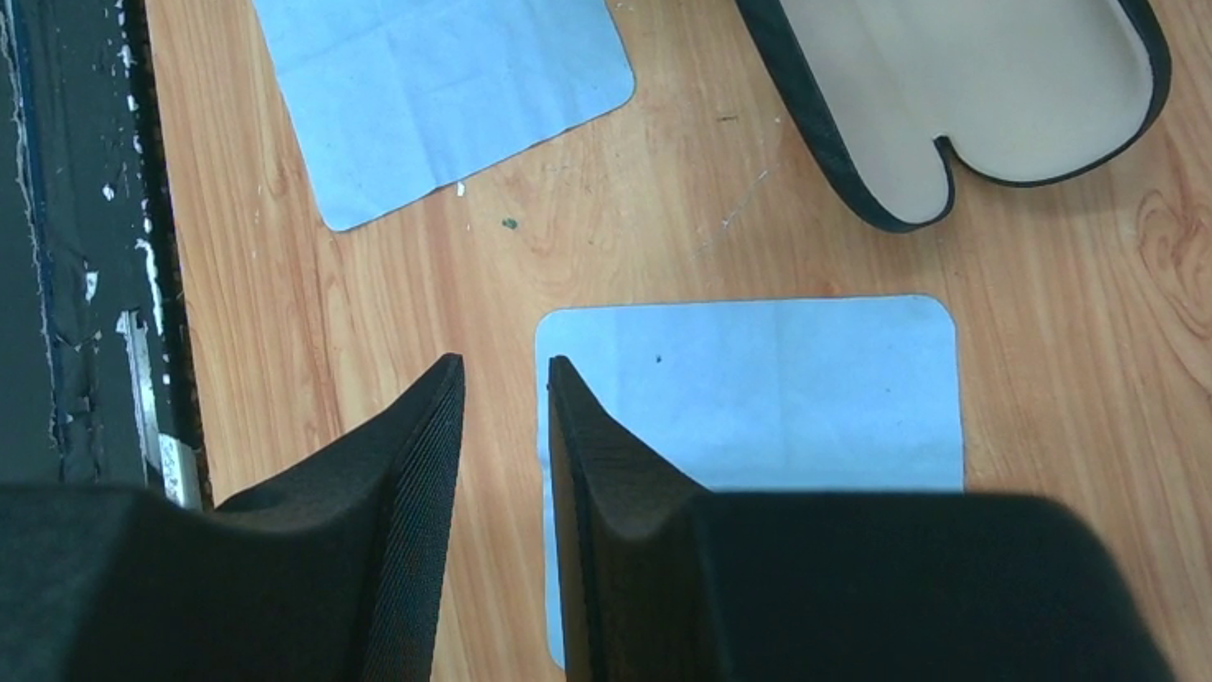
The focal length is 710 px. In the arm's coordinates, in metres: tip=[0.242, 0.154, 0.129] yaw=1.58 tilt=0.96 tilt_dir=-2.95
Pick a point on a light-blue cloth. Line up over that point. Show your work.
Light-blue cloth: pixel (443, 43)
Where the gripper would land: (594, 357)
Gap right in the picture: about -0.060 m
Gap up in the picture: about 0.124 m
Picture right, in the arm's axes = (cos(yaw), sin(yaw)) = (cos(1.58), sin(1.58)) = (-0.009, 1.000)
Picture up, in the arm's axes = (-sin(yaw), cos(yaw)) = (-1.000, -0.009)
Move = gap right * picture right + gap up * picture up = -0.060 * (-0.009, 1.000) + 0.124 * (-1.000, -0.009) = (-0.123, -0.061) m
Target = tip + move = (0.242, 0.154) + (-0.123, -0.061) = (0.119, 0.093) m
Length of the move = sqrt((-0.123)^2 + (-0.061)^2) = 0.137 m
Lined up before moving (within 0.02 m)? 0.137 >= 0.02, so no
